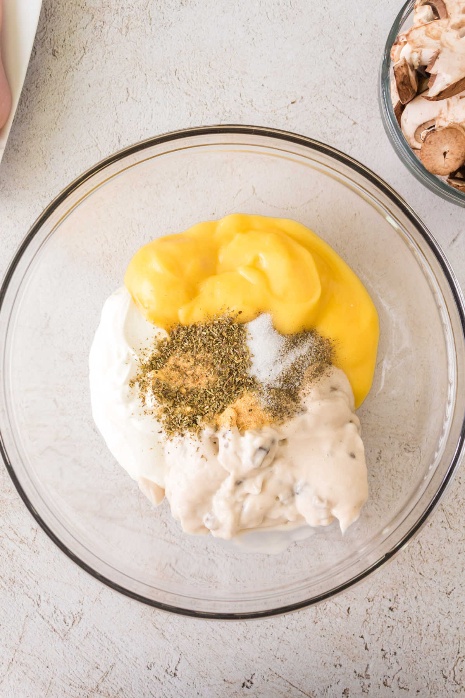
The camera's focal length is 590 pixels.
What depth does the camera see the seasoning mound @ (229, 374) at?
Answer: 0.311 m.
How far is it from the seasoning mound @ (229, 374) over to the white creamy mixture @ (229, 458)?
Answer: 0.044 m.
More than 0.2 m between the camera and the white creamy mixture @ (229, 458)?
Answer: Yes.
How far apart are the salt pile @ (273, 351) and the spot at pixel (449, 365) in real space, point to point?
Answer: 0.123 m.
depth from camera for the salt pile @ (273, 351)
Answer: 0.313 m.
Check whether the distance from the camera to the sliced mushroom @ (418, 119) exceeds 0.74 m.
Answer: No.
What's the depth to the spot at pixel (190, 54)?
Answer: 0.384 m.
